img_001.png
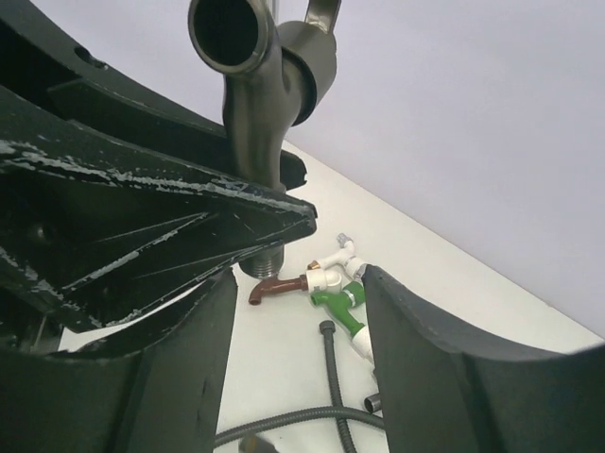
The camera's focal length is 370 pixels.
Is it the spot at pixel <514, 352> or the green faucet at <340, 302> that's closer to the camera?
The spot at pixel <514, 352>, it seems.
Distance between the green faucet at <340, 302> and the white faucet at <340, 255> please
Best guess: 10.4 centimeters.
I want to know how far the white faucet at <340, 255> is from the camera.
That's 65.5 centimeters.
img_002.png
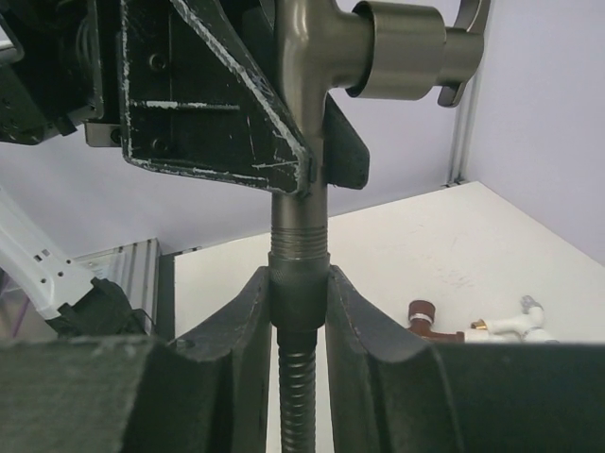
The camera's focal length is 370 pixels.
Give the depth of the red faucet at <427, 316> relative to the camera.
It's roughly 52.1 centimeters from the lens.
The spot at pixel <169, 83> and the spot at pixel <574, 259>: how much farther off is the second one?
Looks like 47.9 centimeters.
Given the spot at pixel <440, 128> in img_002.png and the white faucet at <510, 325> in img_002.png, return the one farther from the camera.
The spot at pixel <440, 128> in img_002.png is more distant.
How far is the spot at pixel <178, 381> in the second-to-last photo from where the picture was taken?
It's about 8.1 centimeters away.
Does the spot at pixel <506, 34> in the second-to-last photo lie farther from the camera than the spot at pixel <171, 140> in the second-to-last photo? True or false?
true
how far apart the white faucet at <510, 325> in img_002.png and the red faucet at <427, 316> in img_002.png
They're about 11.2 centimeters apart.
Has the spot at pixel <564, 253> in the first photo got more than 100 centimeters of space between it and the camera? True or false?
false
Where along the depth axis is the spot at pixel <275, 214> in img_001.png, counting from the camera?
The camera is 12.1 centimeters from the spot at pixel <275, 214> in img_001.png.
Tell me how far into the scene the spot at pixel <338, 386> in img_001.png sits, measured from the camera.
The spot at pixel <338, 386> in img_001.png sits about 49.4 centimeters away.
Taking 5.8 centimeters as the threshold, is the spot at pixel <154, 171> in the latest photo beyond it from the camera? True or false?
true
